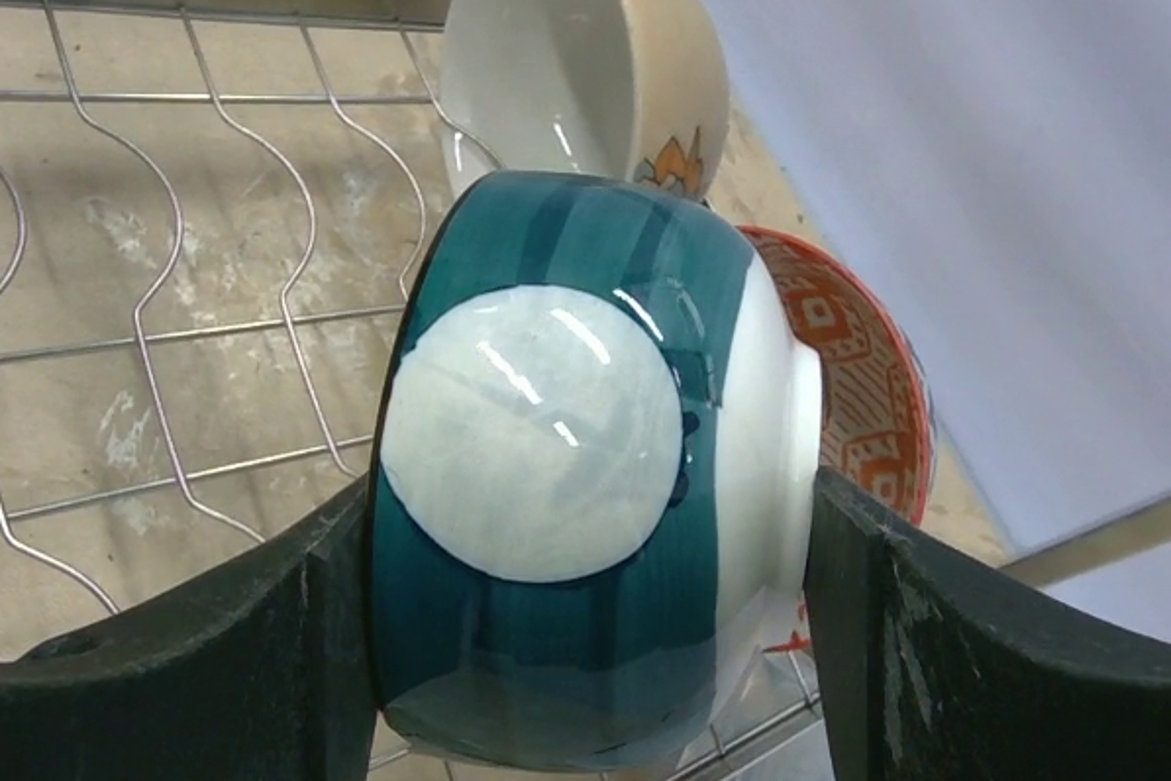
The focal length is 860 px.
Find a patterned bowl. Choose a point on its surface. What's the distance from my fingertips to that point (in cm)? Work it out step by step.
Where the fingertips would meet: at (600, 478), depth ≈ 15.0 cm
Patterned bowl: at (591, 473), depth ≈ 11.5 cm
Ahead = object depth - fingertip depth = 11.5 - 15.0 = -3.5 cm
Right of the fingertips ≈ -0.1 cm
Down from the fingertips ≈ -0.4 cm
Total distance = √(ahead² + right² + down²) = √((-3.5)² + (-0.1)² + (-0.4)²) = 3.5 cm
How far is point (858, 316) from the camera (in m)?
0.240
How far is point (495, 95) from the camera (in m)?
0.304
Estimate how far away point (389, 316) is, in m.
0.316
